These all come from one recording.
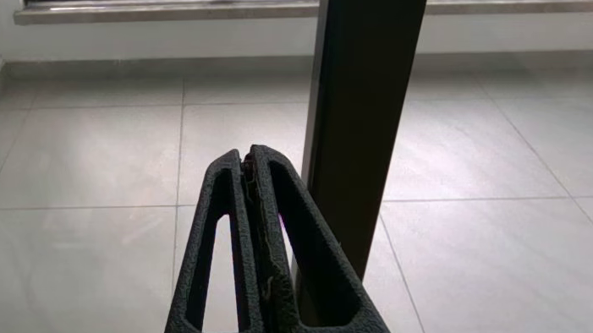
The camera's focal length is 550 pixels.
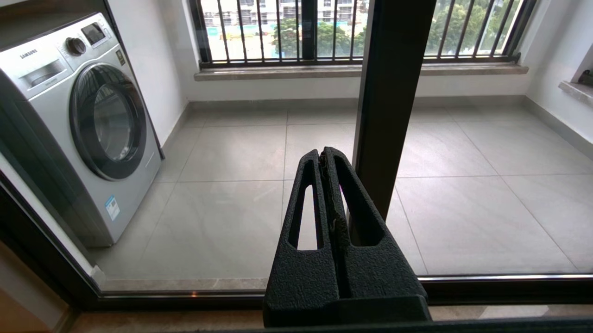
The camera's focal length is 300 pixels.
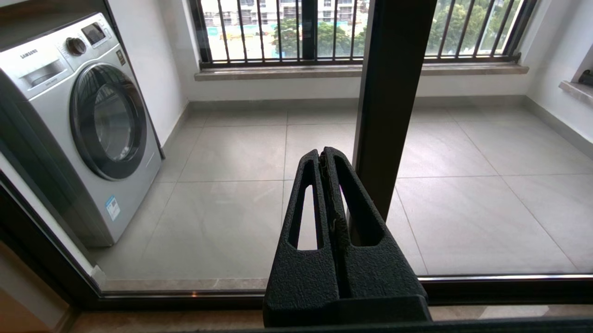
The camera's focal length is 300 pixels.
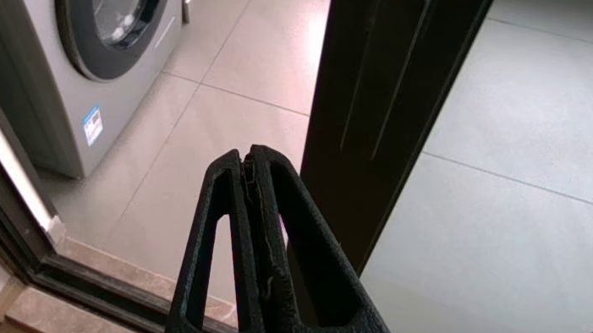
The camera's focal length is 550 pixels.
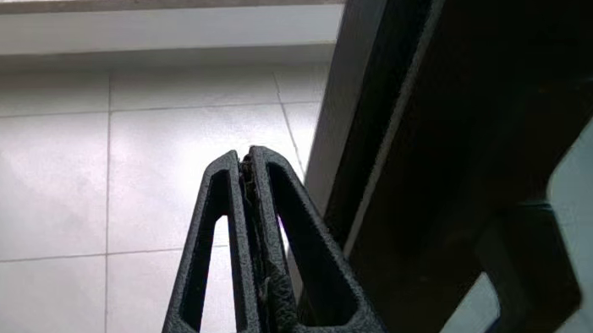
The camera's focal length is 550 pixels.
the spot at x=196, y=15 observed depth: 70.7 in
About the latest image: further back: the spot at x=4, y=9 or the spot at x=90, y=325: the spot at x=4, y=9
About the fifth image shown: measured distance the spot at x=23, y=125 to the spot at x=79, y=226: 17.0 in
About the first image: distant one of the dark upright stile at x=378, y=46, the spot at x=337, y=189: the spot at x=337, y=189
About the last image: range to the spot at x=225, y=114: 67.3 in
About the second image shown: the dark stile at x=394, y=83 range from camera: 20.8 in
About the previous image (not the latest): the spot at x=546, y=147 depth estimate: 58.6 in
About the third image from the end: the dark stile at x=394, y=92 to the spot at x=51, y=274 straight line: 46.6 in
